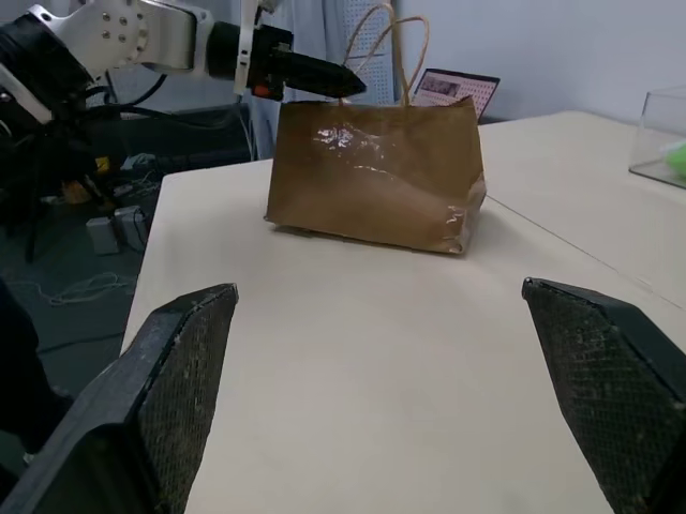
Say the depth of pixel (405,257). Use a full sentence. Pixel (405,257) is at a depth of 37.3 cm.
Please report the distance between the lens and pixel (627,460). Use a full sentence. The camera sees pixel (627,460) at a depth of 6.6 cm.
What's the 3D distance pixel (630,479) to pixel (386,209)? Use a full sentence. Going straight from pixel (630,479) to pixel (386,209) covers 32.3 cm.
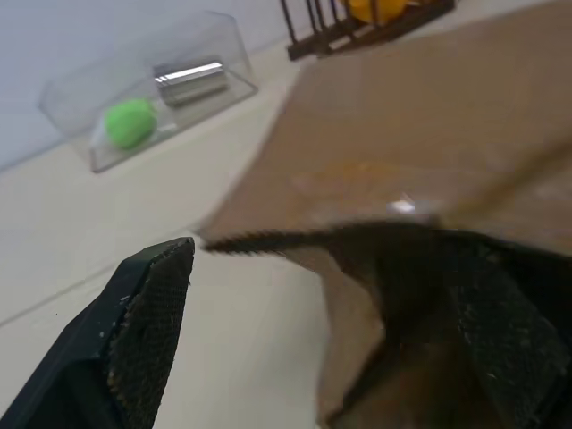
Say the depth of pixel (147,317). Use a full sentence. Pixel (147,317) is at a depth of 7.0 cm.
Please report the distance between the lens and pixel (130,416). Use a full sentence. The camera sees pixel (130,416) at a depth of 6.4 cm.
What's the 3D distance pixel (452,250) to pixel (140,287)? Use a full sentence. Going straight from pixel (452,250) to pixel (140,287) covers 7.1 cm.
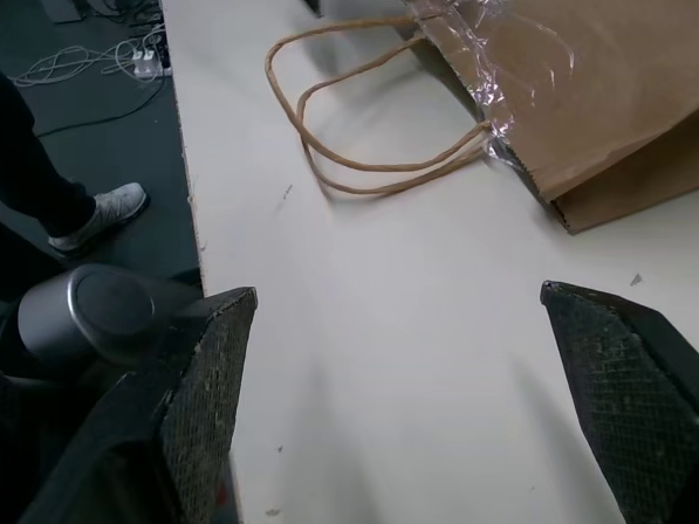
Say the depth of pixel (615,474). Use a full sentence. Pixel (615,474) is at a depth of 7.5 cm.
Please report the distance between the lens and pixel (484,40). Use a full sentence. The camera sees pixel (484,40) at a depth of 21.2 cm.
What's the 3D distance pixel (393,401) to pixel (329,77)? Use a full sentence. Going straight from pixel (393,401) to pixel (329,77) covers 18.3 cm.
